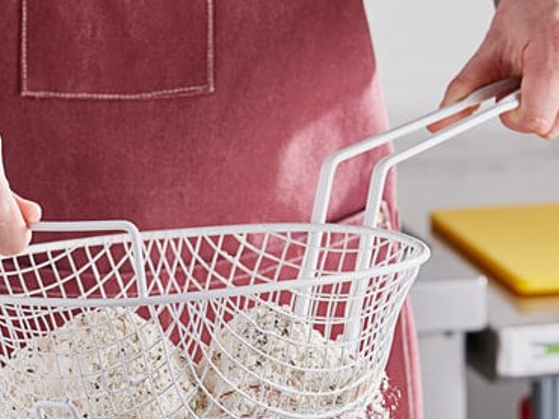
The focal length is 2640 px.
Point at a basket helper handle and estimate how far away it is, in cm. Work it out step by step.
Position in the image: (382, 177)
Endpoints: (295, 310), (512, 77)
Apparent size = √((512 - 295)² + (310 - 77)²) = 318 px
True size ≈ 14.8 cm
Depth = focal length × true size / apparent size = 2640 × 14.8 / 318 = 122.9 cm
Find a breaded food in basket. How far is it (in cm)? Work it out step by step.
Position in the image: (105, 372)
Endpoints: (6, 365), (194, 380)
Apparent size = √((194 - 6)² + (380 - 365)²) = 189 px
True size ≈ 8.2 cm
Depth = focal length × true size / apparent size = 2640 × 8.2 / 189 = 114.5 cm
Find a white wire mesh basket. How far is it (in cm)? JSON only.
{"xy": [200, 316], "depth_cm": 113.2}
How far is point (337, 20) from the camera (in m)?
1.51
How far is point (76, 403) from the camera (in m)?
1.15
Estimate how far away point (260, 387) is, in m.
1.17
